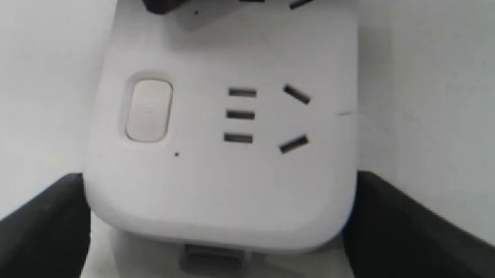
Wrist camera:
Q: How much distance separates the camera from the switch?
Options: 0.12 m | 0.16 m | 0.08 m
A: 0.12 m
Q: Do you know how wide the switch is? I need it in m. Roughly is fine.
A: 0.01 m.
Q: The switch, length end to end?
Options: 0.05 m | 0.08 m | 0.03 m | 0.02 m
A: 0.02 m
